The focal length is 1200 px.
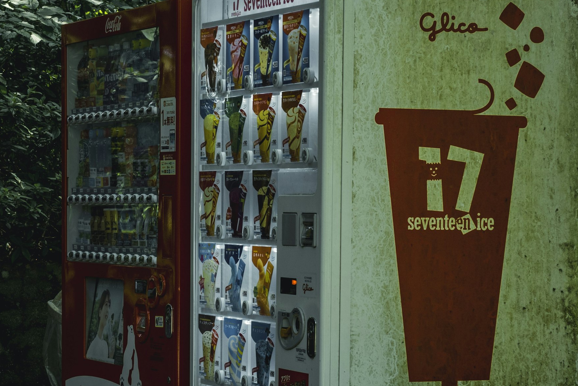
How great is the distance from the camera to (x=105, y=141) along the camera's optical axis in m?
6.25

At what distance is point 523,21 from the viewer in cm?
485

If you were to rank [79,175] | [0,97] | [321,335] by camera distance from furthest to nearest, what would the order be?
[0,97]
[79,175]
[321,335]

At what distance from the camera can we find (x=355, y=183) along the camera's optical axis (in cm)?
455

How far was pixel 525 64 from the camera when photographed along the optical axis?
4860 mm

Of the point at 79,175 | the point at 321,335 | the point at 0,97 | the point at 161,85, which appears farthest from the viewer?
the point at 0,97

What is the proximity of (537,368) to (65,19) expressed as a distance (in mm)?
5016

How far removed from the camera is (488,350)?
4.76 metres

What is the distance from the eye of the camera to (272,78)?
16.4 feet

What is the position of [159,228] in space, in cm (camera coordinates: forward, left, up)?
(546, 59, -16)

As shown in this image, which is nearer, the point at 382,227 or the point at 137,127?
the point at 382,227

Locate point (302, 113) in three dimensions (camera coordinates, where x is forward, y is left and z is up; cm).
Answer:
(479, -5, 31)

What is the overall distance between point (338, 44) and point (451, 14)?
50 cm

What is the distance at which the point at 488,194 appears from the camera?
4.78 metres

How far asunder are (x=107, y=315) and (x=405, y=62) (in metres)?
2.18

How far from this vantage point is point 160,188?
5.46 metres

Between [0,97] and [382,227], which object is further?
[0,97]

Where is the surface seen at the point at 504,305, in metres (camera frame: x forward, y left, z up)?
(4.79, -0.85, -0.45)

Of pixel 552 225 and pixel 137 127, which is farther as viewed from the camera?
pixel 137 127

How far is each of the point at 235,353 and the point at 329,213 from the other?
1.03 m

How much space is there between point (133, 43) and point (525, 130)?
215 centimetres

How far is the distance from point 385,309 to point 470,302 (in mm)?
373

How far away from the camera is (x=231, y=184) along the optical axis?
5214mm
